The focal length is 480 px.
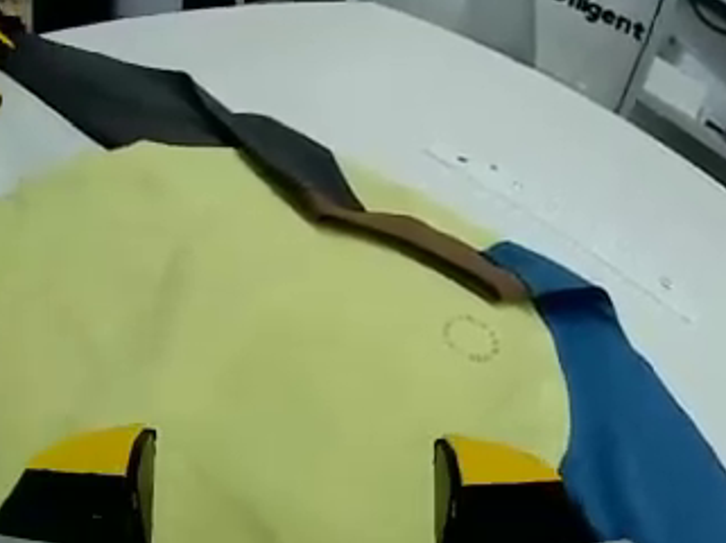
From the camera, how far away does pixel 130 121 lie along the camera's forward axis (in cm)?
32.5

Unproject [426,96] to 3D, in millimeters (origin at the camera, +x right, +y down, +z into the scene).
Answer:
(80, -206, 543)

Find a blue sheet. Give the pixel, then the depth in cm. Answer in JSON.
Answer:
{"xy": [652, 458], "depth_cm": 22.8}

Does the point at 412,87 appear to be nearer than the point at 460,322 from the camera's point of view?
No

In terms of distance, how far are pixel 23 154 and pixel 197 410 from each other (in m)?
0.23

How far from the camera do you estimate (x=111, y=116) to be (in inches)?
12.76

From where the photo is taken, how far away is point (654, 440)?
23.9 cm

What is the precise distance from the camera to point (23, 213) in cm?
22.1

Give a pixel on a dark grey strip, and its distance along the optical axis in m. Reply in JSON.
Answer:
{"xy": [132, 105], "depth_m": 0.344}

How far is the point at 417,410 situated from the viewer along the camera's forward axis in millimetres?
214

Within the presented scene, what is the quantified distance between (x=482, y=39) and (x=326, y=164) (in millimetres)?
1635

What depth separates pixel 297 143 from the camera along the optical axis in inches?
13.12

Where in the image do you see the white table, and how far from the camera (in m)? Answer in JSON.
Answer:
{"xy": [392, 109], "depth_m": 0.479}

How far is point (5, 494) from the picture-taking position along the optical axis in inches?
4.84

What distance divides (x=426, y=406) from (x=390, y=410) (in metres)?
0.02

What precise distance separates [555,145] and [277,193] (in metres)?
0.40

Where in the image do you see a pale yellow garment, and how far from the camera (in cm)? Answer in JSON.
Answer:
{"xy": [211, 333], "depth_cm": 21.1}

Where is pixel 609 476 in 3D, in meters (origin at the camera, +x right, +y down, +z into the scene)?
(0.133, 0.109, 0.212)

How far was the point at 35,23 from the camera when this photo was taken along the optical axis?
75.09 inches

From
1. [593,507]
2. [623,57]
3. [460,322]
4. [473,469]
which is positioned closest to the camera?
[473,469]
